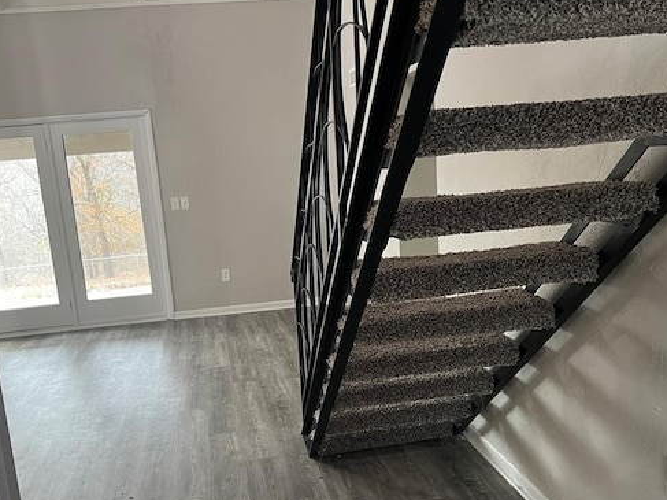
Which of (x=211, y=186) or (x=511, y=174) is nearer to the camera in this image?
(x=511, y=174)

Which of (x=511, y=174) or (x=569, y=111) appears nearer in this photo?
(x=569, y=111)

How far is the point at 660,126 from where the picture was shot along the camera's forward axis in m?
1.39

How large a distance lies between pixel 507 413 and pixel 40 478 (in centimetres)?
225

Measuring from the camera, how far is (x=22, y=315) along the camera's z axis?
5.65 meters

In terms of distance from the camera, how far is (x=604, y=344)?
6.96 ft

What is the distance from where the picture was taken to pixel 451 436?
326 centimetres

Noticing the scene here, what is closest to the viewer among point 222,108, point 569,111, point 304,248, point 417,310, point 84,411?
point 569,111

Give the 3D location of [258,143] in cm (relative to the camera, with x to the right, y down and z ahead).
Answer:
(-69, -97, 580)

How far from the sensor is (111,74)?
546 centimetres

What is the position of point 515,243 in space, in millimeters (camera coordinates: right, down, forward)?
(741, -26, 2631)

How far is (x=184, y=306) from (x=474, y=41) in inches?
202

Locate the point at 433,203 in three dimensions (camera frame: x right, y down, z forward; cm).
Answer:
(25, -11, 159)

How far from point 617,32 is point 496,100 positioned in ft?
4.50

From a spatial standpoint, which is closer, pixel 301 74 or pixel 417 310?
pixel 417 310

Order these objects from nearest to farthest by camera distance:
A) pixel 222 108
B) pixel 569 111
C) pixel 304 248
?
pixel 569 111
pixel 304 248
pixel 222 108

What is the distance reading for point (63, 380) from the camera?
444cm

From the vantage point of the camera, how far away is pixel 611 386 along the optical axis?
210 centimetres

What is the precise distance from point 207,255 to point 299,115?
154cm

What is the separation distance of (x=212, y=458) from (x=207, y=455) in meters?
0.05

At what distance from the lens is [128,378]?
437 centimetres

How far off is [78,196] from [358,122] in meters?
4.82

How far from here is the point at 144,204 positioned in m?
5.70
